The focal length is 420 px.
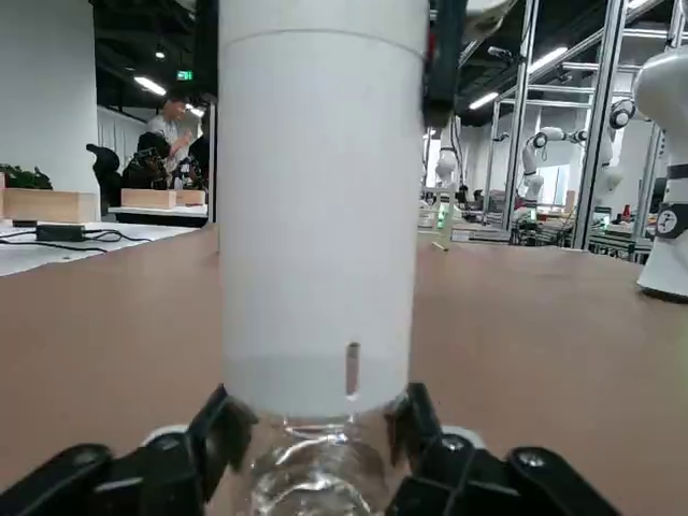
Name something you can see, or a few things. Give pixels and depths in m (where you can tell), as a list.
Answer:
- clear bottle (317,474)
- white lid (319,216): 0.106 m

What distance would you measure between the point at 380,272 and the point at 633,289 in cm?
76.9

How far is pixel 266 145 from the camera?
105 millimetres

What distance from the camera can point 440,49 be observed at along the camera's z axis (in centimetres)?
10.9

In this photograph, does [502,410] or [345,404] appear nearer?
[345,404]

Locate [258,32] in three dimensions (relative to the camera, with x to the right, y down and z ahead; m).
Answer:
(-0.021, -0.056, 0.100)

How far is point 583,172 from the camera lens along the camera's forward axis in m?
1.388

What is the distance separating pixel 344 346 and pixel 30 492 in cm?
7.5

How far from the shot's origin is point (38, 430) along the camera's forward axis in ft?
0.708

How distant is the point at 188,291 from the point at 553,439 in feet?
1.384

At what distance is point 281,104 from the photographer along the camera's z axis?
0.102 metres

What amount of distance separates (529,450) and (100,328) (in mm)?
376

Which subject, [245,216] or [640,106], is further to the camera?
[640,106]

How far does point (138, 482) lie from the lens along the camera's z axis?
0.088 m

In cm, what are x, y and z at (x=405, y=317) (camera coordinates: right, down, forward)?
(1.8, 1.6, 12.6)

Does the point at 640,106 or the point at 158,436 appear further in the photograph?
the point at 640,106

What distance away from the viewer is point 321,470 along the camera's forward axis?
120 millimetres

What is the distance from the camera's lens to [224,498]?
17.7 centimetres
